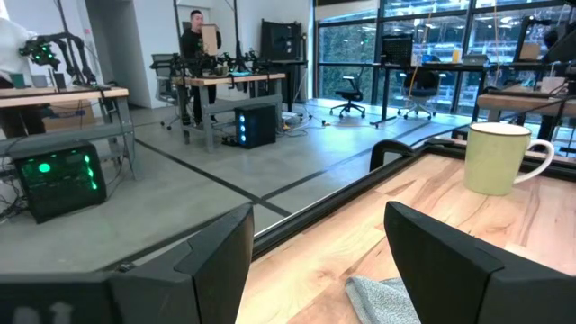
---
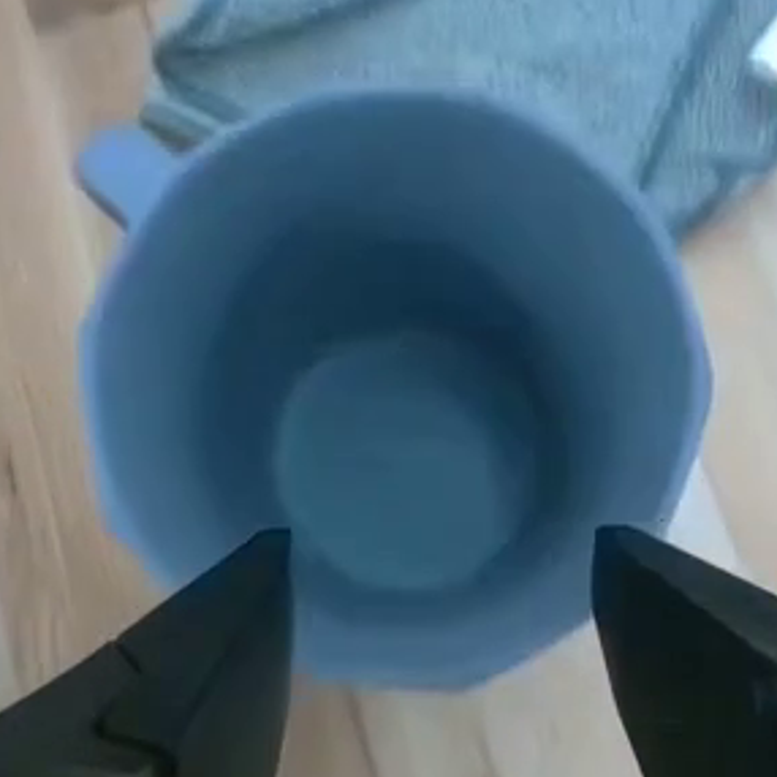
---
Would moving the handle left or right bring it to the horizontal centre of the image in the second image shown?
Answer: right
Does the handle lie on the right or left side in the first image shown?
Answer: right
